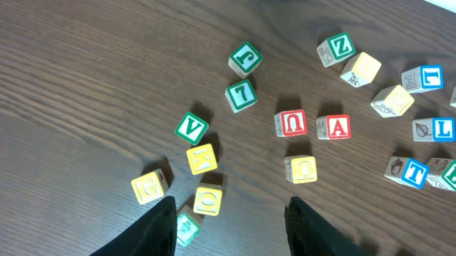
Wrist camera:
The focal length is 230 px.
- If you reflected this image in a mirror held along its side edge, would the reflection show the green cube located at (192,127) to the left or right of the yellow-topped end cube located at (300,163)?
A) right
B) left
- A
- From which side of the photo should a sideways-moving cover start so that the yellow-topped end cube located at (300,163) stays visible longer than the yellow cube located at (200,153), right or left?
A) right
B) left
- B
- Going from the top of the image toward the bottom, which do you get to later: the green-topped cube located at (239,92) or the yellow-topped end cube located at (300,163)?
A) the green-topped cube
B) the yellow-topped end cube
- B
